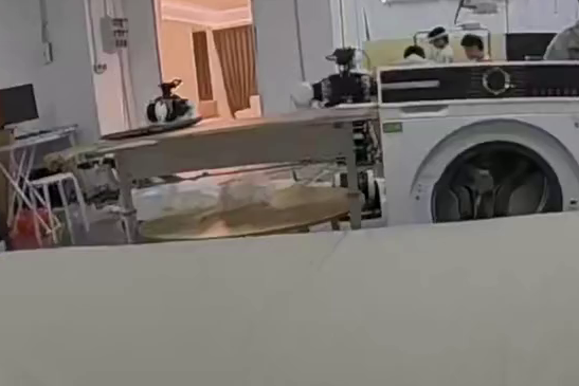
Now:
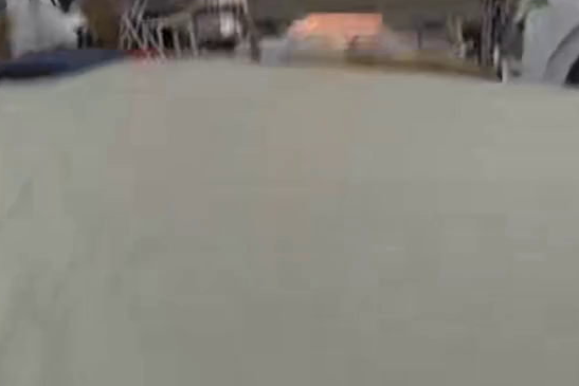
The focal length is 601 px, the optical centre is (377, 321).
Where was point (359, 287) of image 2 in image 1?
out of view
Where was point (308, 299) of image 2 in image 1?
out of view
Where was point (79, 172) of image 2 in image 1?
out of view
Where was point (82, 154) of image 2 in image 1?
out of view
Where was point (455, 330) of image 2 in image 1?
out of view
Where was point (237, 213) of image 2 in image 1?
out of view
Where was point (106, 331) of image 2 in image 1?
out of view
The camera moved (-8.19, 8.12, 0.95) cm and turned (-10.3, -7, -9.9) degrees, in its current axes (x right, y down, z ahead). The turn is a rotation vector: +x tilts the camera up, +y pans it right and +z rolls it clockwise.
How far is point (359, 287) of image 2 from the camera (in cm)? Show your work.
Match in image 1: out of view, so can't triangulate
Estimated depth ≈ 34.9 cm
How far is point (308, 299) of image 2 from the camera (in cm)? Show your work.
Match in image 1: out of view, so can't triangulate
Estimated depth ≈ 33.6 cm
